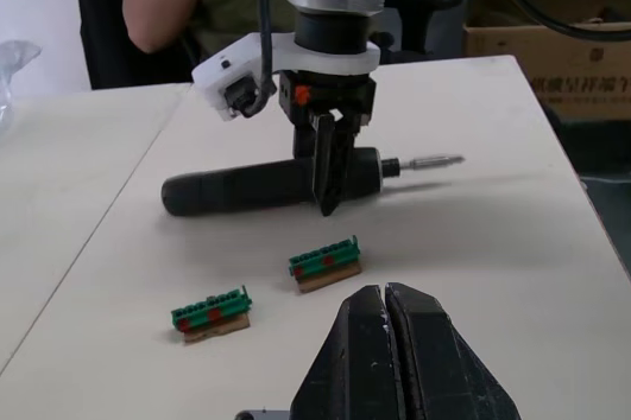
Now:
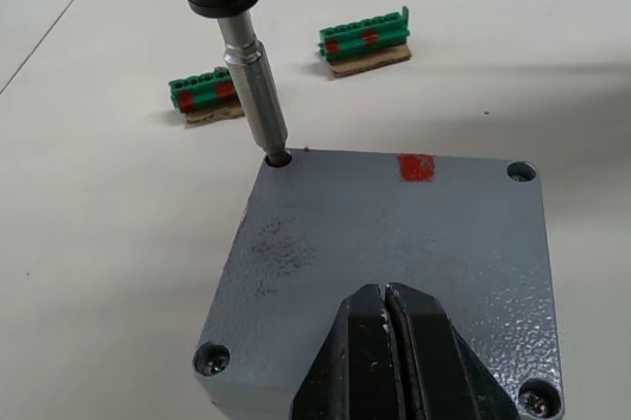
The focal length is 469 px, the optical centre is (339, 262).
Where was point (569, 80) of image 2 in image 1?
[486, 286]
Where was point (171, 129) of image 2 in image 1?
[172, 347]
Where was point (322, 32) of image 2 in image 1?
[291, 260]
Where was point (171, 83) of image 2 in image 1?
[173, 312]
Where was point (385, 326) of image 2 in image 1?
on the gripper
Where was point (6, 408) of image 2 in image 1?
out of view
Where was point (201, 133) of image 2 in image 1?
[196, 351]
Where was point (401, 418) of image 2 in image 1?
on the gripper
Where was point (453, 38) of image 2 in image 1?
[395, 251]
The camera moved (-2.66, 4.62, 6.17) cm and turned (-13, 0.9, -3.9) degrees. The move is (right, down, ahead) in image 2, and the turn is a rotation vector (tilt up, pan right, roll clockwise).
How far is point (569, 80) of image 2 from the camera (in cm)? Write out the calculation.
In image 1: (486, 286)
Lens distortion: small
With the camera's turn undone = (486, 286) rotated by (13, -0.9, 3.9) degrees = (481, 189)
Shift in y = 189 - 80 = 109 px
Pixels from centre = 189 - 262 = -73 px
Depth = (focal length * move down - pixels from centre * move ahead) / shift = (469 * 4.62 - (-73) * 6.17) / 109 = (2166.78 - (-450.41)) / 109 = 2617.19 / 109 = 24.0 cm
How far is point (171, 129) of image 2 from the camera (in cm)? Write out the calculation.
In image 1: (172, 347)
Lens distortion: small
With the camera's turn undone = (172, 347) rotated by (13, -0.9, 3.9) degrees = (164, 228)
Shift in y = 228 - 129 = 99 px
Pixels from centre = 228 - 262 = -34 px
Depth = (focal length * move down - pixels from centre * move ahead) / shift = (469 * 4.62 - (-34) * 6.17) / 99 = (2166.78 - (-209.78)) / 99 = 2376.56 / 99 = 24.0 cm
